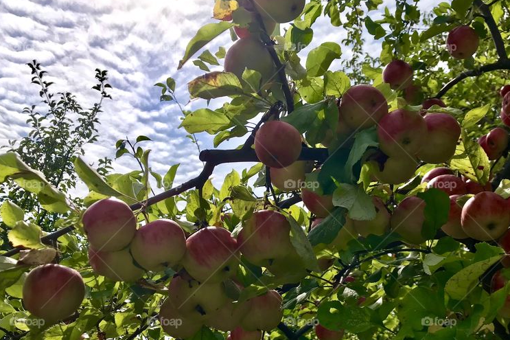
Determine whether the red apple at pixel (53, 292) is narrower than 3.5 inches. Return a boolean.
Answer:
True
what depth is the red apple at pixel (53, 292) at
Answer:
22 inches
